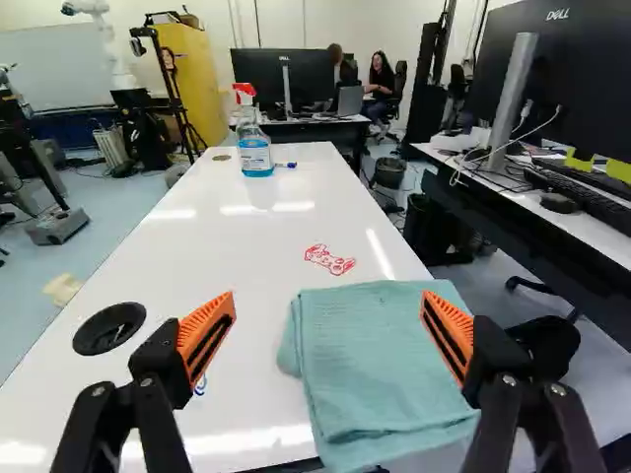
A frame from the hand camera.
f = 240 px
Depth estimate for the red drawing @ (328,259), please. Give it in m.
0.446 m
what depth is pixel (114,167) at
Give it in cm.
302.6 cm
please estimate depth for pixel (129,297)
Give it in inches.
14.7 in
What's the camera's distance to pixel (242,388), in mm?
262 mm
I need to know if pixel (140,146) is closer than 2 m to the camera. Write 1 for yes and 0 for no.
0
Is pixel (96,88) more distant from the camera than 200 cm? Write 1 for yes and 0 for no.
1
